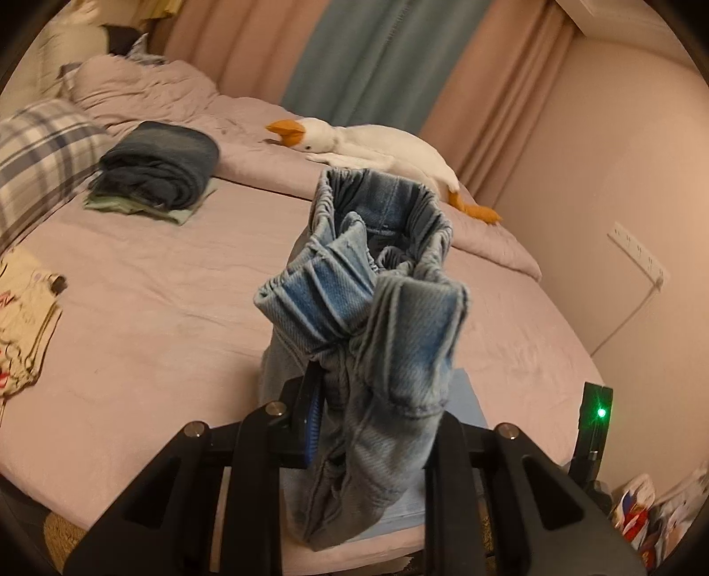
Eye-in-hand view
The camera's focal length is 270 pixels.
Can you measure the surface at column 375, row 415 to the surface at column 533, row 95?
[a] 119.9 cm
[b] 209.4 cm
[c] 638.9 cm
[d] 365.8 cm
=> [b] 209.4 cm
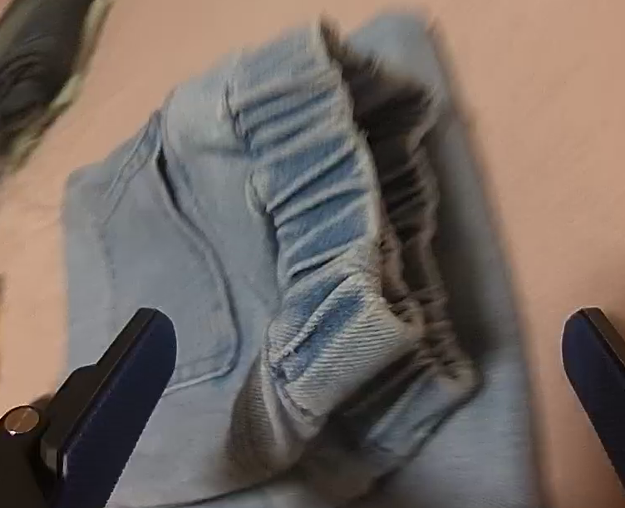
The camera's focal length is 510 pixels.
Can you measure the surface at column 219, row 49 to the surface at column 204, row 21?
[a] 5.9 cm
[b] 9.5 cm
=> [a] 5.9 cm
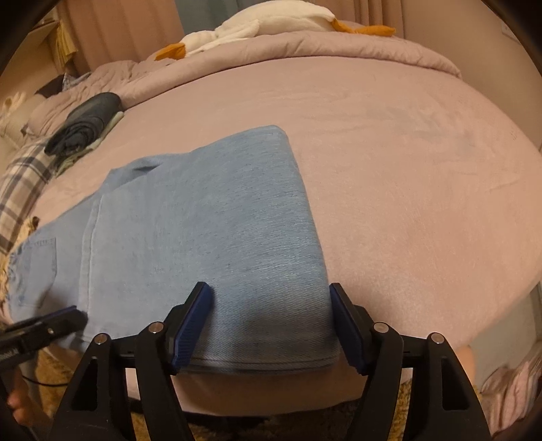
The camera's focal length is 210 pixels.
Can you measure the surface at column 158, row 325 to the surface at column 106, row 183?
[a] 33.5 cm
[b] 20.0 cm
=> [b] 20.0 cm
